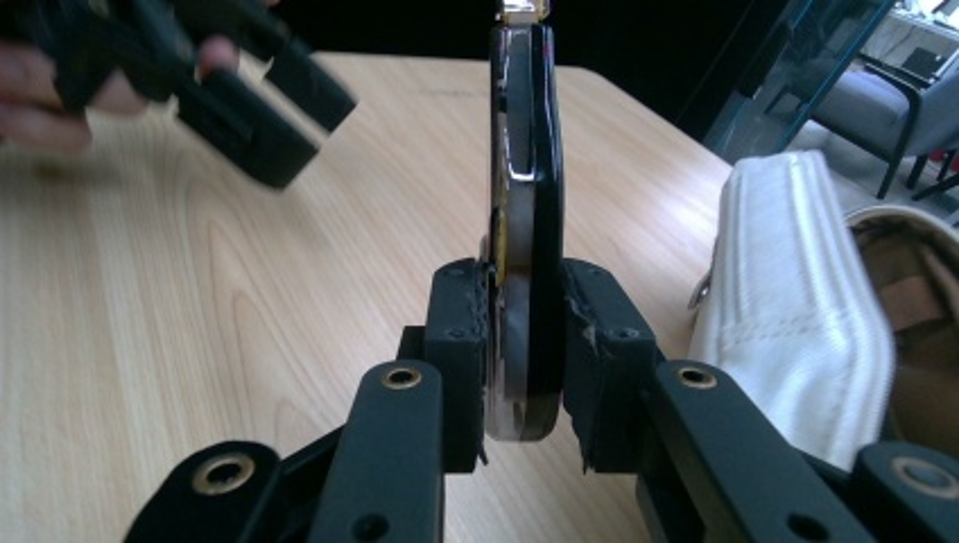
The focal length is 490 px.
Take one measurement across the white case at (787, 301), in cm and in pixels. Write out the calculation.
Real span ≈ 4.9 cm
Edges: (708, 284), (885, 322)
Span in the image = √((885 - 708)² + (322 - 284)²) = 181 px
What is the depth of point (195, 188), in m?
0.256
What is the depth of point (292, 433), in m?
0.174
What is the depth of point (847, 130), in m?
2.653
